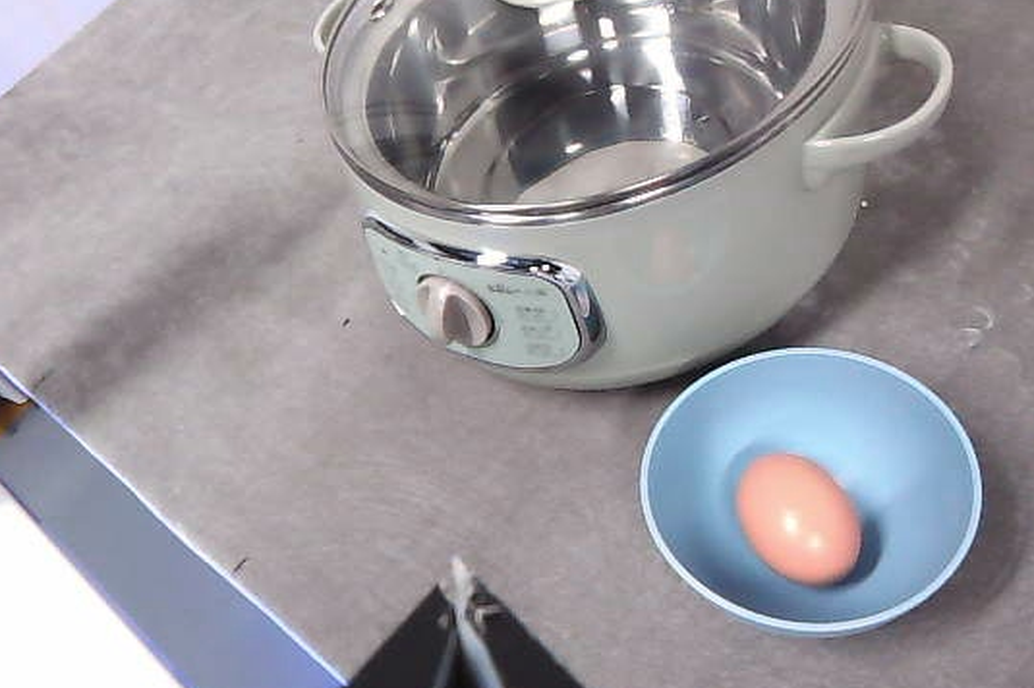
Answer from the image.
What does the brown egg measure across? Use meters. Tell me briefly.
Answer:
About 0.056 m, judging by the image.
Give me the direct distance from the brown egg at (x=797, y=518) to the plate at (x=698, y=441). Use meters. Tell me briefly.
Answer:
Somewhere around 0.052 m.
